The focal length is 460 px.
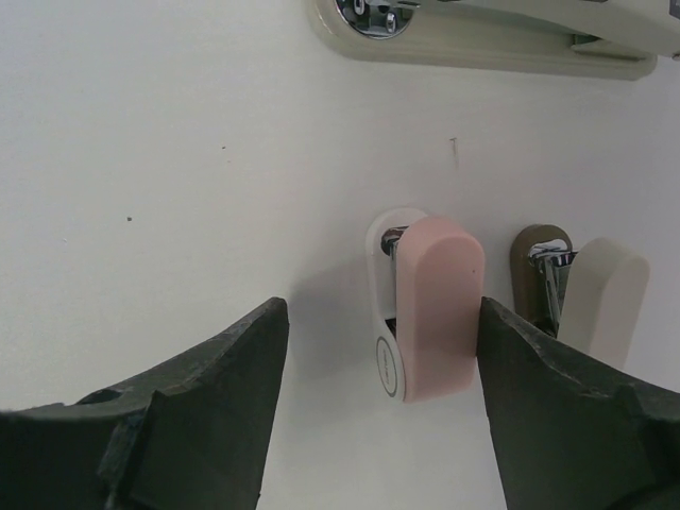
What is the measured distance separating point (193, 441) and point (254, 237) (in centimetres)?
8.4

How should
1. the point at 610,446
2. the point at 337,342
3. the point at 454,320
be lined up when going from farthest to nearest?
the point at 337,342
the point at 454,320
the point at 610,446

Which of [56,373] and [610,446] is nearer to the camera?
[610,446]

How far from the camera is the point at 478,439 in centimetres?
18.7

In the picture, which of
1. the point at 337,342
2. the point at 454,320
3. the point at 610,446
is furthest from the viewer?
the point at 337,342

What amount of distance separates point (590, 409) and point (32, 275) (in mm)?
146

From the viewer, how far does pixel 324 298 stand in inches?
6.41

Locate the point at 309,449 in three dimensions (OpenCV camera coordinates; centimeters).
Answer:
(-1.1, 7.1, 16.7)

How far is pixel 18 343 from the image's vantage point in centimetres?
13.9

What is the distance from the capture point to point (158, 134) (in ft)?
0.471

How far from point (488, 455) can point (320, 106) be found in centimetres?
15.6

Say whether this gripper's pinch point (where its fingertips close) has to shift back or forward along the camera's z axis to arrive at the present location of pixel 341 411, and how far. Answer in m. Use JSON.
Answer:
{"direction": "forward", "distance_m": 0.020}

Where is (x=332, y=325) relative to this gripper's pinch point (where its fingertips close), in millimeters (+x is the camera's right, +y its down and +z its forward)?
(-16, 8, 16)

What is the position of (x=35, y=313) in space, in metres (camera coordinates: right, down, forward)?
(-0.087, 0.017, 0.140)

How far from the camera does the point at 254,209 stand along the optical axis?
0.153m

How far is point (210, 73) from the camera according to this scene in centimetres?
14.6

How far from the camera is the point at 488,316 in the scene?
128 mm

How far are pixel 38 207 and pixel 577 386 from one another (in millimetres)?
145

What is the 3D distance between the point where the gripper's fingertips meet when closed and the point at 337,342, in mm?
26

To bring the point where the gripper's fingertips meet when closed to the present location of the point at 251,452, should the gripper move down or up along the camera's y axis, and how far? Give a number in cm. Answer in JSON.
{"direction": "down", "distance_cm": 3.0}

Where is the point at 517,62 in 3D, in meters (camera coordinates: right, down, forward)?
(0.069, -0.075, 0.171)

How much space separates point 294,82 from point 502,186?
0.089m

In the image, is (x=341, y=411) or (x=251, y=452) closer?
(x=251, y=452)

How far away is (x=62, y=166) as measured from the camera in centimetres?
13.8

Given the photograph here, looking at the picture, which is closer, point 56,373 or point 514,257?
point 56,373

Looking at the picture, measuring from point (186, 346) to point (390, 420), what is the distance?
80 millimetres

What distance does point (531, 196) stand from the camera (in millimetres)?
183
